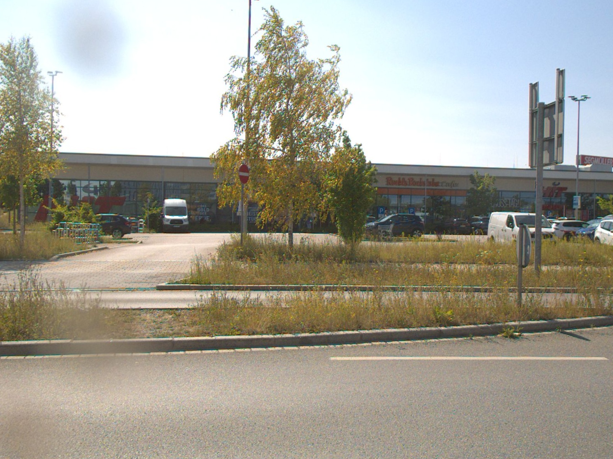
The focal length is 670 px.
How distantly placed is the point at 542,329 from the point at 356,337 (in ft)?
8.93

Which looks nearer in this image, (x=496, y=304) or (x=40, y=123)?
(x=496, y=304)

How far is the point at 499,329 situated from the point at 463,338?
65 centimetres

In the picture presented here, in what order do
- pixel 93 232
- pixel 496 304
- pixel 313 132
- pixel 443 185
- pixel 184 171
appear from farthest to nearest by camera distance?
pixel 443 185 > pixel 184 171 > pixel 93 232 > pixel 313 132 > pixel 496 304

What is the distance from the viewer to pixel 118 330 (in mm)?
7946

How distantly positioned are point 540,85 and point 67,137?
49.7ft

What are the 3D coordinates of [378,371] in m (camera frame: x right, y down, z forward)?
(0.71, 1.33, 6.54)

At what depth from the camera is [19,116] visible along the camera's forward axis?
874 inches

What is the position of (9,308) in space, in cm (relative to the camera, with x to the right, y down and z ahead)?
(-345, 87, 793)

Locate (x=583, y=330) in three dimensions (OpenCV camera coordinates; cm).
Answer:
(362, 127, 861)

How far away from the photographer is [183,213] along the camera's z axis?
56.6m

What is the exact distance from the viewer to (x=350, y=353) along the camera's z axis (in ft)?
23.4

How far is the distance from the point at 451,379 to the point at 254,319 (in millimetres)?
2807

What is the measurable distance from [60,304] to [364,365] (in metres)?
4.12

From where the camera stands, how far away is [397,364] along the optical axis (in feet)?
22.0

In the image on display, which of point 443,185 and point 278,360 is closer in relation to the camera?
point 278,360

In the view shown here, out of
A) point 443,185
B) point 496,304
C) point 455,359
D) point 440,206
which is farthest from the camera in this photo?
point 440,206

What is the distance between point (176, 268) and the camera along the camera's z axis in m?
17.4

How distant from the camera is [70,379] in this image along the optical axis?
6108mm

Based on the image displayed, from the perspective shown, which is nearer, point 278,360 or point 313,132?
point 278,360

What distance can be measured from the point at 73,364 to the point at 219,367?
1.42 m

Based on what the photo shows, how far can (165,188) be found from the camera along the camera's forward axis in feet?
217

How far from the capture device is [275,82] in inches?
843
